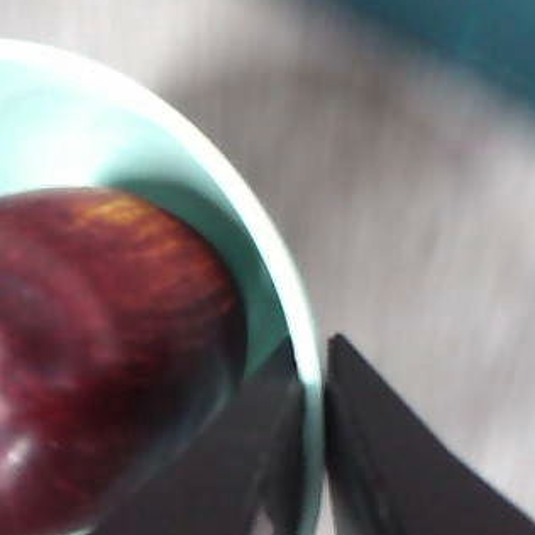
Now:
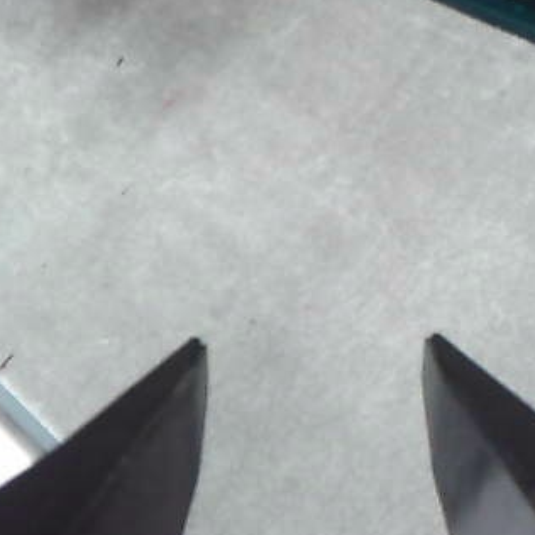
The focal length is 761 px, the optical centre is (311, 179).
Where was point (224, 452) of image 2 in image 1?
out of view
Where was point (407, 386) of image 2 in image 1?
out of view
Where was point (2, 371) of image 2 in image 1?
out of view
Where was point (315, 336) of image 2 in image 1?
out of view
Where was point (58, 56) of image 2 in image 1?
out of view
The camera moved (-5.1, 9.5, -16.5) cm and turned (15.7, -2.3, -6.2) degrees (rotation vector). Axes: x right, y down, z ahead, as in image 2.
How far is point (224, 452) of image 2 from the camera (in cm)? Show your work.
In image 1: out of view, so can't triangulate
Estimated depth ≈ 29.9 cm
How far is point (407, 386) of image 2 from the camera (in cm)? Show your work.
In image 1: out of view, so can't triangulate
Estimated depth ≈ 28.9 cm
